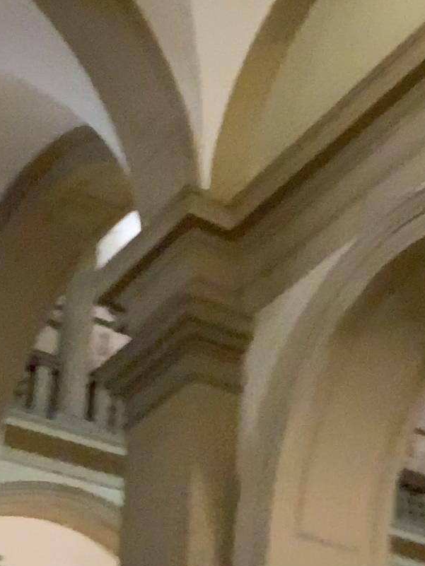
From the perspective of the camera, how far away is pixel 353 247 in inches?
162

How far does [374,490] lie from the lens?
4.29 meters

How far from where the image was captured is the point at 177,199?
491 centimetres

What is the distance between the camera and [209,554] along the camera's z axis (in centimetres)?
414

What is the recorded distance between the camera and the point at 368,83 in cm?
414

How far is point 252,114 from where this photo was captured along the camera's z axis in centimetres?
487

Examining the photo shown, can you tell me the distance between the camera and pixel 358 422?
429 centimetres

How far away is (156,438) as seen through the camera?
14.8 ft

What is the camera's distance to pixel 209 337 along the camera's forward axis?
4.62 meters
